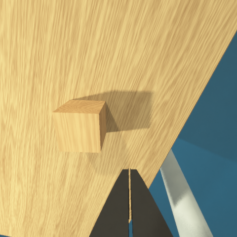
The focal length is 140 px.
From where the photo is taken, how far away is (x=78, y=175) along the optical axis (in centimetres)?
22.0

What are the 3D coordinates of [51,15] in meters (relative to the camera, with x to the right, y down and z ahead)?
(-0.065, -0.099, 0.142)

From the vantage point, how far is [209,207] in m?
1.540

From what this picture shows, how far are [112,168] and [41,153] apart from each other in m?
0.103

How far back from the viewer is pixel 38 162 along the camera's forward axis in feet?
0.701

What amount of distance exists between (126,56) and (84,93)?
63 mm

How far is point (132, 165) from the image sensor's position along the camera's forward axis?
206 millimetres

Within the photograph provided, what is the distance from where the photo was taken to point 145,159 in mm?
201

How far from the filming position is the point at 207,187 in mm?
1428

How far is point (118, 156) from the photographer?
0.202 meters

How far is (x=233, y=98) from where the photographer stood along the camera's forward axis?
1.069 meters

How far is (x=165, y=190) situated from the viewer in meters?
1.478

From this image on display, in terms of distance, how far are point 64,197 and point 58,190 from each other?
1.8 cm

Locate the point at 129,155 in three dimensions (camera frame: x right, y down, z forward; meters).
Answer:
(0.015, 0.052, 0.200)

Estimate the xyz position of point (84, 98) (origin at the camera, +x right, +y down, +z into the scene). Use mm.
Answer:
(-40, -24, 172)

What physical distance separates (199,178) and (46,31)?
167.5 cm
